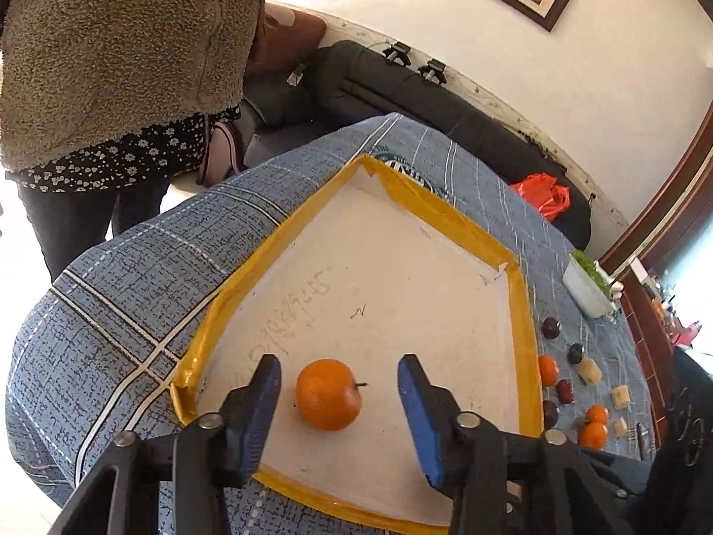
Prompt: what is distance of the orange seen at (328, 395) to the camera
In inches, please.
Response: Estimated at 5.5 in.

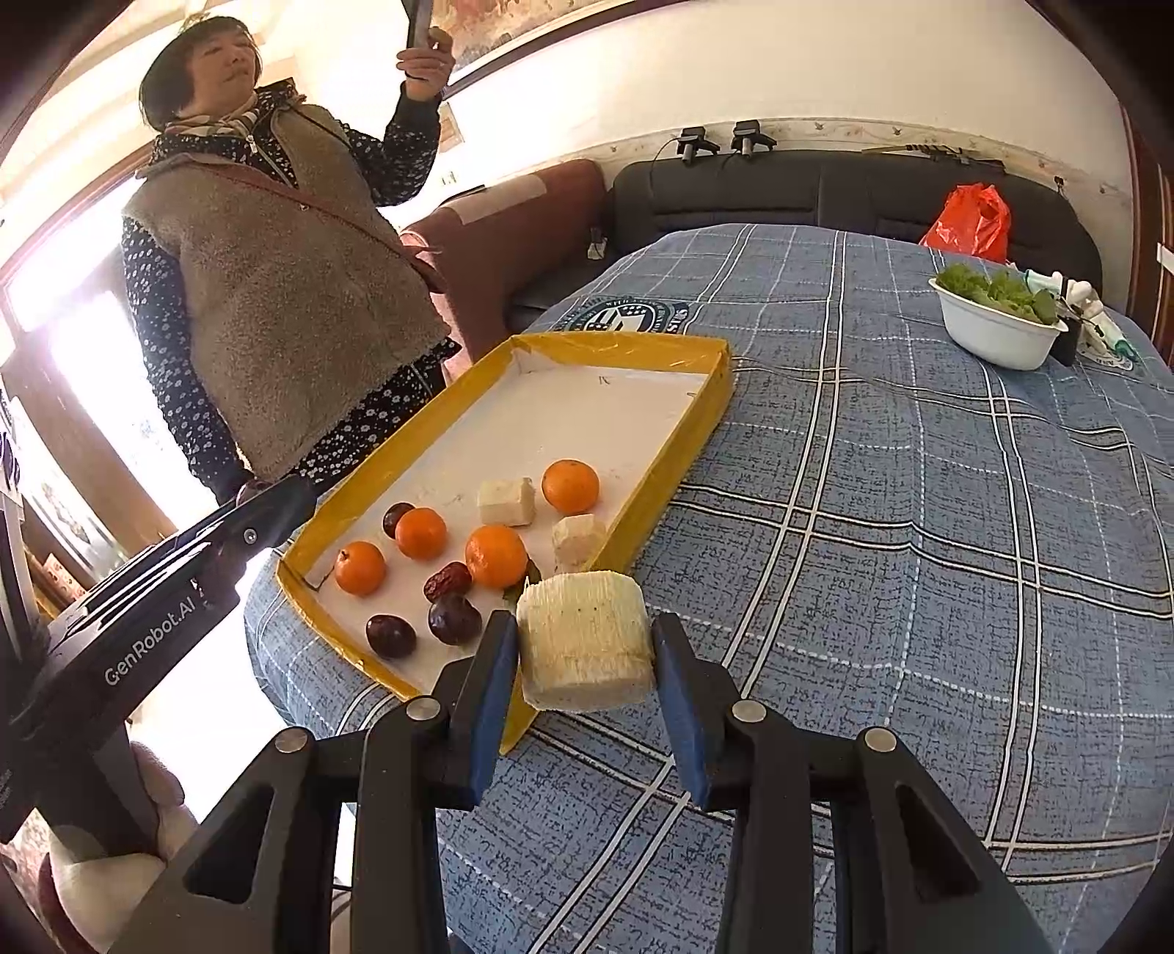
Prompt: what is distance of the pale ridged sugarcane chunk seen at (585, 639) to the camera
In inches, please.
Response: Estimated at 4.1 in.

